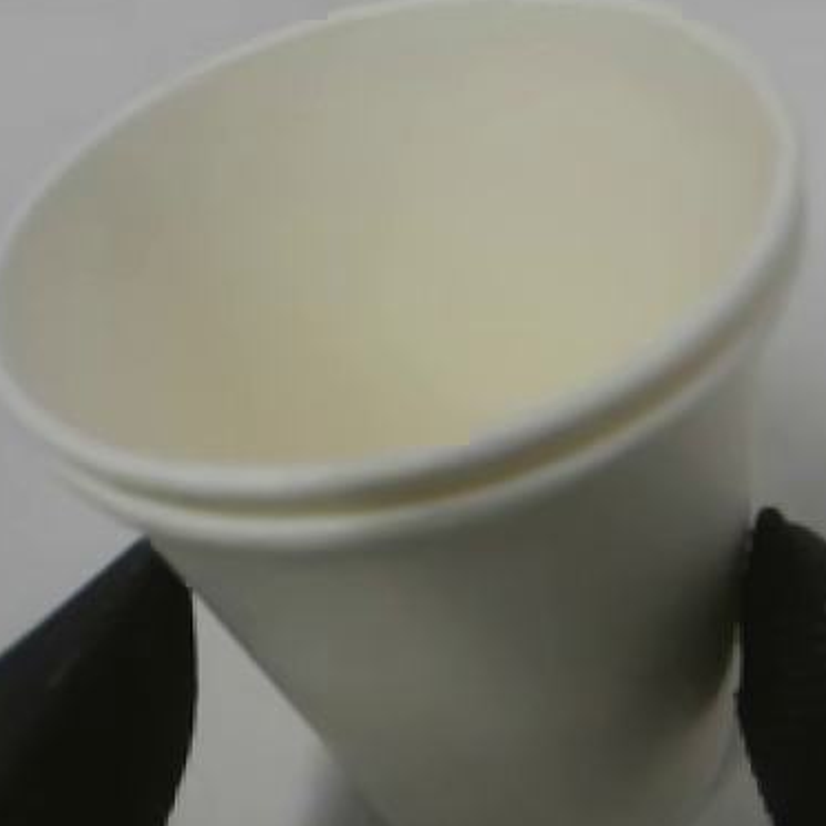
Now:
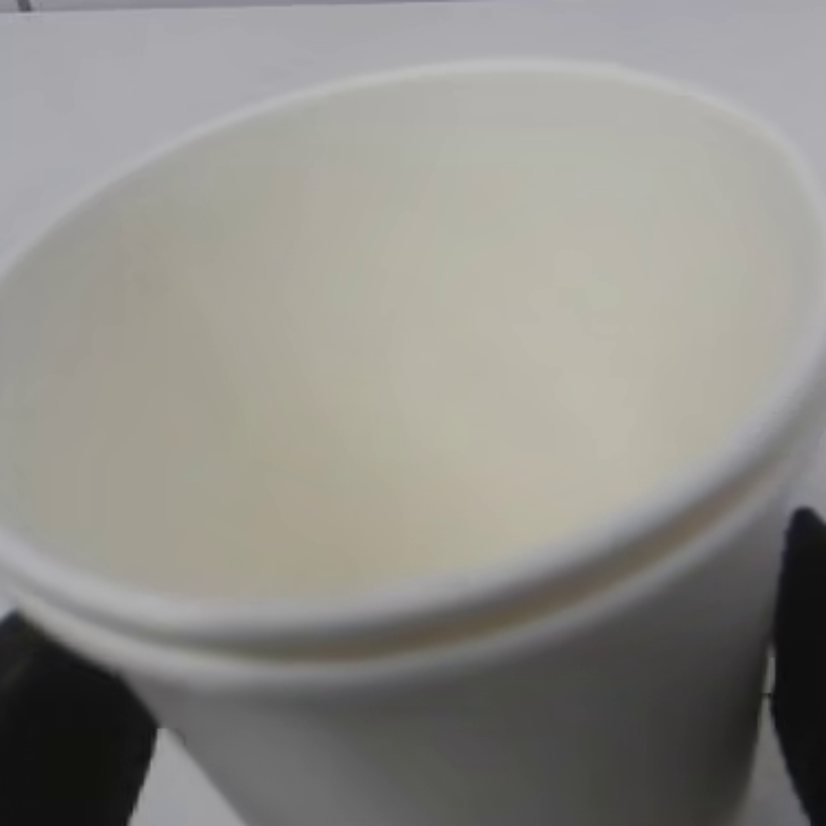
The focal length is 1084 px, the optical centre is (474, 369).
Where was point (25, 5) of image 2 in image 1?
out of view
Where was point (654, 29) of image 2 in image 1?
out of view
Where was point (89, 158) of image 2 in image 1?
[156, 55]
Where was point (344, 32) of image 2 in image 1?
out of view
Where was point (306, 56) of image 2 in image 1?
out of view
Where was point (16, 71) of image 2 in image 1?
out of view
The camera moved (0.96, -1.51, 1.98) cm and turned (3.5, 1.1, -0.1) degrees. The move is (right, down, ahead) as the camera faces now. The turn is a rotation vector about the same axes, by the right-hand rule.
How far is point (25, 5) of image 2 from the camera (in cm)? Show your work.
In image 1: out of view, so can't triangulate
Estimated depth ≈ 48.6 cm
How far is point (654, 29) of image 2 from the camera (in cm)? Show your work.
In image 1: out of view, so can't triangulate
Estimated depth ≈ 33.2 cm
